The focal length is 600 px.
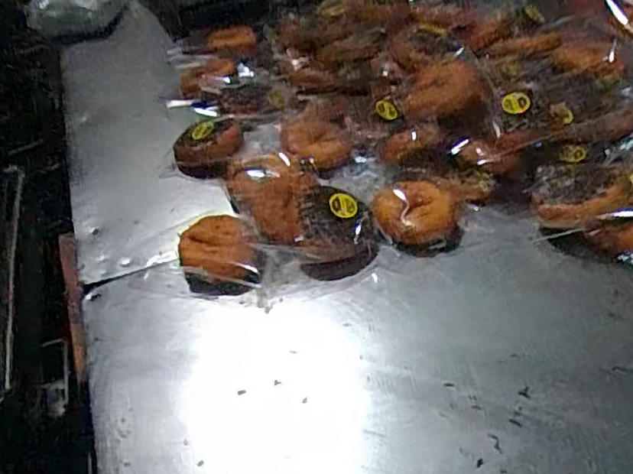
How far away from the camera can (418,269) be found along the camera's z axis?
68.1 centimetres

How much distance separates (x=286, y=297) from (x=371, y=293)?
9.3 centimetres

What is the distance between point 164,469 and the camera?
0.535 metres

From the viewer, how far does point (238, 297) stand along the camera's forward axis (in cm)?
66.7

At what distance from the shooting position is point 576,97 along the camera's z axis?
831 mm

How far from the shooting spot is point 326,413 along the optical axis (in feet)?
1.831

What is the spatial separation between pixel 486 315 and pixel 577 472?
175 millimetres

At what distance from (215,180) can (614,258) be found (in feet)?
1.648

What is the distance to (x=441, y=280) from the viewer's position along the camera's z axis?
66.9 centimetres

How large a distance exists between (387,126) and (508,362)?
13.92 inches

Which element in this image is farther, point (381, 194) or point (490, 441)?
point (381, 194)

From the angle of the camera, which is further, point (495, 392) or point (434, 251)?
point (434, 251)

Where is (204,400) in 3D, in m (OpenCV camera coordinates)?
(-0.108, 0.157, 0.579)

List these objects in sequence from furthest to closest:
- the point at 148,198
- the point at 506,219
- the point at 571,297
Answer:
the point at 148,198 > the point at 506,219 > the point at 571,297

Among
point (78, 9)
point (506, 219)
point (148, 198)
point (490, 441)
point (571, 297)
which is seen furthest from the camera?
point (78, 9)

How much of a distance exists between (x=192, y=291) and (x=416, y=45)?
45.8 centimetres

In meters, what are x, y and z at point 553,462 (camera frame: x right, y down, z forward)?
(0.199, 0.190, 0.506)

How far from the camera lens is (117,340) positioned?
0.656 meters

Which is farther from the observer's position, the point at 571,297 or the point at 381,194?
the point at 381,194

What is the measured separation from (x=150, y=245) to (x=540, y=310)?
45.8 centimetres

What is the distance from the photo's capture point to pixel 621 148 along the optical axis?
75.0cm

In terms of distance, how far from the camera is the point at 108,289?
0.716 m

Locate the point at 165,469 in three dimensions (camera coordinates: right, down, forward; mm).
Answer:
(-134, 207, 535)
